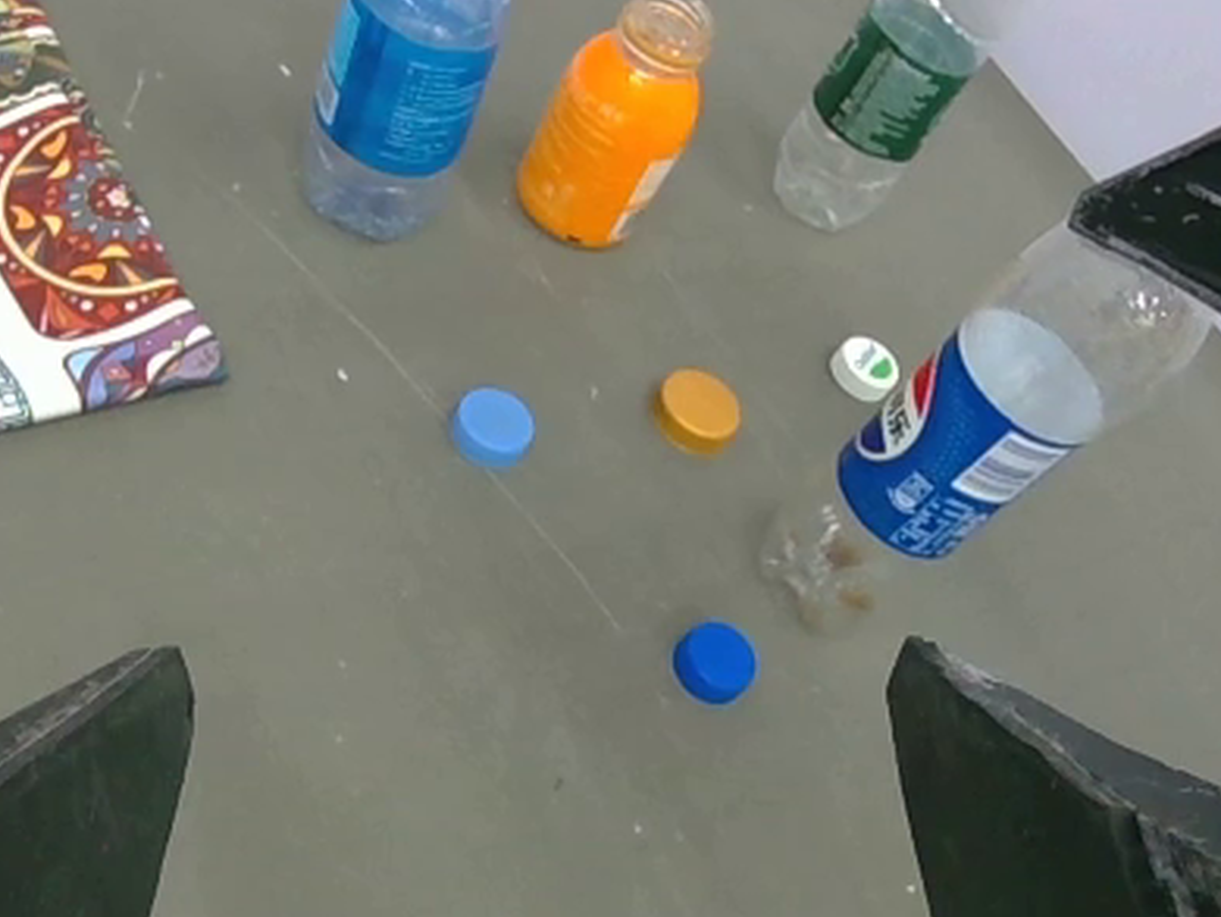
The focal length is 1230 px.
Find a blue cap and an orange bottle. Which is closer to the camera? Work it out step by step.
Blue cap: at (715, 658), depth ~ 46.8 cm
Orange bottle: at (618, 123), depth ~ 53.0 cm
Compare the depths: 46.8 < 53.0
Closer: blue cap
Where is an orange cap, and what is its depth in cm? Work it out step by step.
Pixel: (693, 405)
Endpoints: (666, 379), (728, 441)
Size in the image = sqrt((728 - 666)**2 + (441 - 379)**2) = 88 px
Real size ~ 3.9 cm
Distance from the camera = focal length * real size / size in the image = 1230 * 3.9 / 88 = 54.5 cm
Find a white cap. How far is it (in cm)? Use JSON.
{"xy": [862, 361], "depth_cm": 60.1}
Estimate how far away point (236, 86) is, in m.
0.57
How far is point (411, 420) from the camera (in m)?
0.49
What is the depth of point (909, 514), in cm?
44.3
